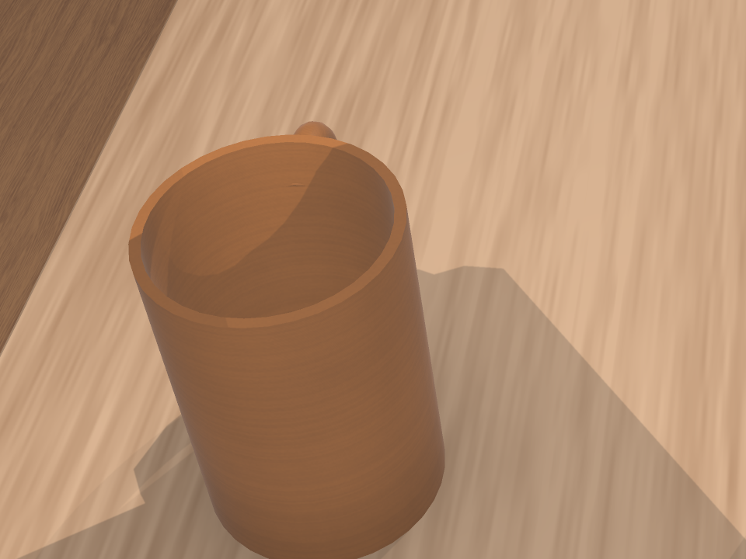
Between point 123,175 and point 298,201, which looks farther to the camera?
point 123,175

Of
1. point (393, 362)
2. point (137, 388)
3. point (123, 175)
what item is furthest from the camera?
point (123, 175)

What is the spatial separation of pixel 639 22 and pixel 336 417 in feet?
0.842

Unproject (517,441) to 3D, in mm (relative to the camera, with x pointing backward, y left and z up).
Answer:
(-426, -41, -46)

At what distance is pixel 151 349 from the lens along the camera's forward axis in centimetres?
47.1

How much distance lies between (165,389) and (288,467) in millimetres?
94

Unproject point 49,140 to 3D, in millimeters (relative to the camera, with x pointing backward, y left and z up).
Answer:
(-1754, 378, 163)

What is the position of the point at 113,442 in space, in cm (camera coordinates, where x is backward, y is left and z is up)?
(-44.6, 7.7, -4.9)

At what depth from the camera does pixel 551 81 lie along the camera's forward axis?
54.1 centimetres

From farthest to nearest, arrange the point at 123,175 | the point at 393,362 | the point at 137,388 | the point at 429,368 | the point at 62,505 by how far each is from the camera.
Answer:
the point at 123,175 > the point at 137,388 > the point at 62,505 > the point at 429,368 > the point at 393,362

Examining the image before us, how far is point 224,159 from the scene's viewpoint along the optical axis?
0.386 meters

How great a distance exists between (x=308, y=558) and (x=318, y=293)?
0.243 feet

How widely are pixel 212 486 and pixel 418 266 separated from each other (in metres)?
0.115

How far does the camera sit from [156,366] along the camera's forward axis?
46.6 cm

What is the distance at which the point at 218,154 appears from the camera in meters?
0.385

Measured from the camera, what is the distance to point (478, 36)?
22.27 inches

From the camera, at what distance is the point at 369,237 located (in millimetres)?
398

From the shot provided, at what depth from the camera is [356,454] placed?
0.377 metres

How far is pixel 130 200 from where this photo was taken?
524mm

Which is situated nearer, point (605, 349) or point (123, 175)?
point (605, 349)

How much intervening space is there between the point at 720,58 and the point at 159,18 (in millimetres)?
1445

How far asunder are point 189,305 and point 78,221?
0.133 metres

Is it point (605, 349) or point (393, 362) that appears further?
point (605, 349)
